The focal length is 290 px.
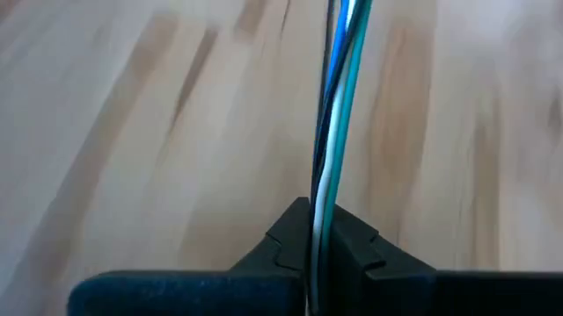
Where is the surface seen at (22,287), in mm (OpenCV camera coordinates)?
(-77, 38, 83)

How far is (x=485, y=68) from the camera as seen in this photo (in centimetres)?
15.2

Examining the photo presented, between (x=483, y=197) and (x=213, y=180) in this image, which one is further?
(x=483, y=197)

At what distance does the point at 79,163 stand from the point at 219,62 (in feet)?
0.205

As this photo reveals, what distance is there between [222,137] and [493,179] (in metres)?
0.129

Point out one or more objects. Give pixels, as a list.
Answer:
- cables [321, 197]

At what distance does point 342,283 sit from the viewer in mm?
69

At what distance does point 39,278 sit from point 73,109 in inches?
2.17

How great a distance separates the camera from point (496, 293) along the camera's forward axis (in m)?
0.034

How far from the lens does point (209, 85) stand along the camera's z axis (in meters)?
0.112

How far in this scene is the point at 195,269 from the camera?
9.6 cm

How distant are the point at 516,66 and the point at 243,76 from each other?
155 millimetres

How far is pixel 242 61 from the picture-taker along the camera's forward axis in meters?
0.118

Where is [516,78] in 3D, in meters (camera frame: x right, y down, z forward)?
(0.129, -0.046, 0.156)

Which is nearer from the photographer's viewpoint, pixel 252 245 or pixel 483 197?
pixel 252 245

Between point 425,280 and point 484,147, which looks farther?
point 484,147

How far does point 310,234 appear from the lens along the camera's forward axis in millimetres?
77

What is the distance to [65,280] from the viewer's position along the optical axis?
0.086m
